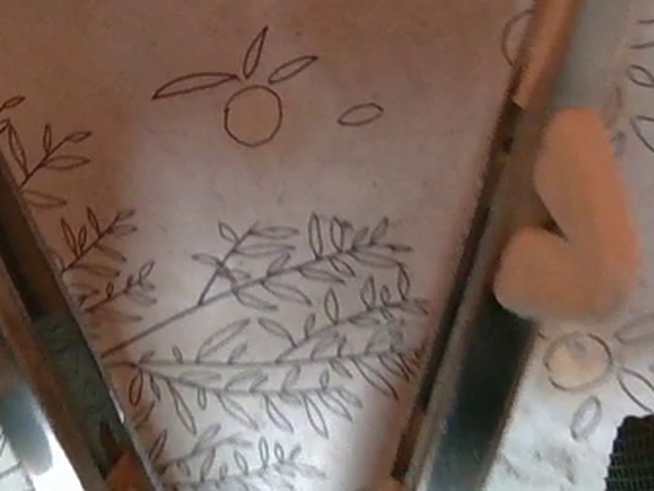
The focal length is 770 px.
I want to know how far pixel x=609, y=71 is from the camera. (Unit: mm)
78 millimeters
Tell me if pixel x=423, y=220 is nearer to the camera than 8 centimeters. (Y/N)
N
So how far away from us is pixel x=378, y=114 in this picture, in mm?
103 millimeters
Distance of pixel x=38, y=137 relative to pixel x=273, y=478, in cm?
6.2 centimeters
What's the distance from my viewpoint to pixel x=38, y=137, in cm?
10.2 centimeters
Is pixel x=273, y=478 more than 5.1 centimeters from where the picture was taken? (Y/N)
Y
